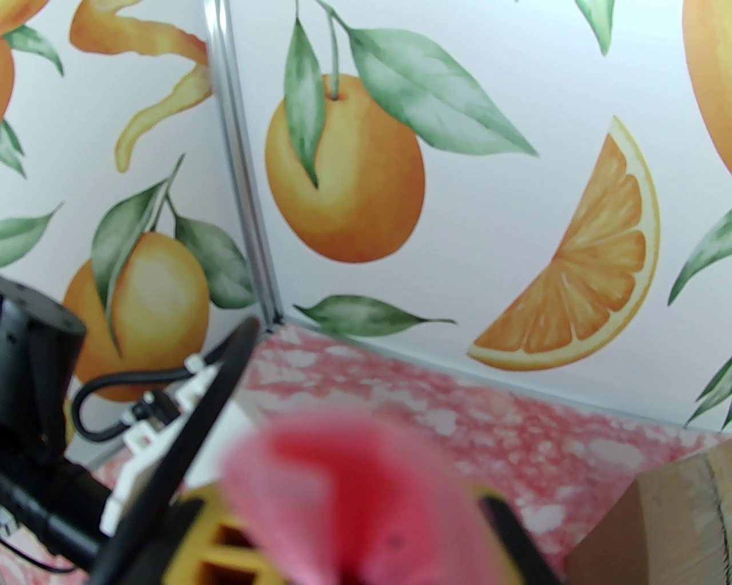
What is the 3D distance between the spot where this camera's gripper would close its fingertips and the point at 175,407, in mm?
91

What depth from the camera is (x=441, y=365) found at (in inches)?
21.55

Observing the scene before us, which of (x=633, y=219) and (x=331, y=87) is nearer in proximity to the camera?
(x=633, y=219)

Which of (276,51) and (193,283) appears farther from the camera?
(193,283)

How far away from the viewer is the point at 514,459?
1.194 ft

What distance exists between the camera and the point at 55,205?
0.382 meters

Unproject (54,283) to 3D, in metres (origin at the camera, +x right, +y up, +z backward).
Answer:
(-0.392, -0.012, -0.400)

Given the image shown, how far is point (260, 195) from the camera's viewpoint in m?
0.633

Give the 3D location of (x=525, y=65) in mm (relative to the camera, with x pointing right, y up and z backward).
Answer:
(187, 215, -311)

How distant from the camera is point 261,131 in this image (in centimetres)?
56.9

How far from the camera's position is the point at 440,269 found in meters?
0.489

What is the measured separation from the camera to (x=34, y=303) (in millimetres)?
129

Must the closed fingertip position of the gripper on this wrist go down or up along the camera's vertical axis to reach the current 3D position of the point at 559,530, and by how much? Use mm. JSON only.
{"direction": "down", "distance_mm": 211}

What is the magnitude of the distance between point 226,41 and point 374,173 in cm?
33.7

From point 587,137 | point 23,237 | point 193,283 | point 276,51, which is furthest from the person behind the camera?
point 193,283

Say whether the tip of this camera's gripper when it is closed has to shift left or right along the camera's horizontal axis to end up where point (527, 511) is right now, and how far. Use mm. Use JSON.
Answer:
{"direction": "right", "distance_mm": 190}

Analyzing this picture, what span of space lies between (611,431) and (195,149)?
28.52 inches

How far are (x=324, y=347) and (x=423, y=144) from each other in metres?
0.348

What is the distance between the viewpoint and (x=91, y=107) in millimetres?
388

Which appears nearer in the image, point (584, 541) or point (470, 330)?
point (584, 541)

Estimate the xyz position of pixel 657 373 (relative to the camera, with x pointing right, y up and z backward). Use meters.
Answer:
(0.402, -0.126, -0.338)

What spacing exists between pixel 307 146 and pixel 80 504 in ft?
1.677

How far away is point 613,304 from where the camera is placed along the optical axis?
35.5cm

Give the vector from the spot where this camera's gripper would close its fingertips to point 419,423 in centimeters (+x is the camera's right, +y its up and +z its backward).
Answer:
(9.3, -13.6, -35.2)

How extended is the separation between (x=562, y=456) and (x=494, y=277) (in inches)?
9.47

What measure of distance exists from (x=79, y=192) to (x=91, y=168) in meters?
0.036

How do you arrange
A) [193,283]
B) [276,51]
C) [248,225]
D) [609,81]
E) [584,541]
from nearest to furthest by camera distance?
1. [584,541]
2. [609,81]
3. [276,51]
4. [193,283]
5. [248,225]
